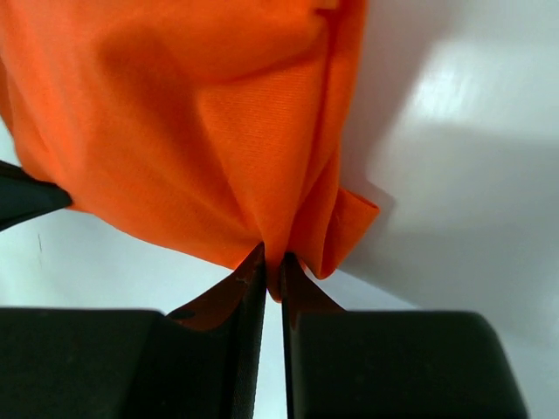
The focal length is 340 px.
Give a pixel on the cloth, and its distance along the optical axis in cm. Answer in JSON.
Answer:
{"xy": [175, 114], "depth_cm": 13.2}

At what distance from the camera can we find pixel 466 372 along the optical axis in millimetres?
30

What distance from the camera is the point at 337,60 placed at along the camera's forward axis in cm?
10.9

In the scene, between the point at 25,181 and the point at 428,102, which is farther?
the point at 25,181

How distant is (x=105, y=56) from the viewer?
124 millimetres

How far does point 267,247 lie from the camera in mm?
129

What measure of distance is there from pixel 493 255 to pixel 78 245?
0.30m

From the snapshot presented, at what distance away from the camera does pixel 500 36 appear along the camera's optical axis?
9.4 centimetres

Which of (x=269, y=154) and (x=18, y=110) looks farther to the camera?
(x=18, y=110)

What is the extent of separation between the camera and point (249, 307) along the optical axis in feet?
0.26

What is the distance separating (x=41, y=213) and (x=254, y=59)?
168 mm

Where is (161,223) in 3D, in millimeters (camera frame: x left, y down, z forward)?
(56, 6, 157)

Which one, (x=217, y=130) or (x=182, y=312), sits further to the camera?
(x=217, y=130)

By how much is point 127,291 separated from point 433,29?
0.864 feet

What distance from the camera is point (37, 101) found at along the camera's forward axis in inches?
6.68

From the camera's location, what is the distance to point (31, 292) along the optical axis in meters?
0.39

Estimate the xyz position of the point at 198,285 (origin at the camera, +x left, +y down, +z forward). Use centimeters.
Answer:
(5.2, 4.7, 21.2)
